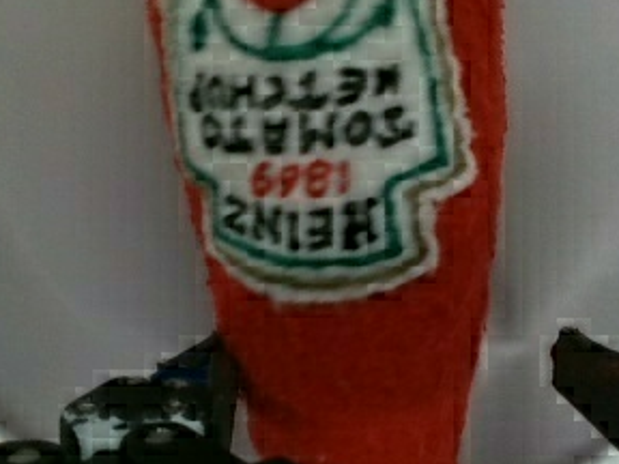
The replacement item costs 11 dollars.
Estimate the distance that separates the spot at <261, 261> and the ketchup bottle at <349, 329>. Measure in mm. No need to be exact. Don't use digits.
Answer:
twenty-four millimetres
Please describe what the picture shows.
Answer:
The picture shows a red, fuzzy item with an upside-down Heinz tomato ketchup label against a pale grey background, with dark gripper parts visible near the lower edges.
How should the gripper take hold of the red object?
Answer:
It should close gently on both sides of the object, as its surface appears soft.
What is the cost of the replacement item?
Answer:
11 dollars
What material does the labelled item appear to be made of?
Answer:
It appears to be made of a soft, fuzzy fabric.
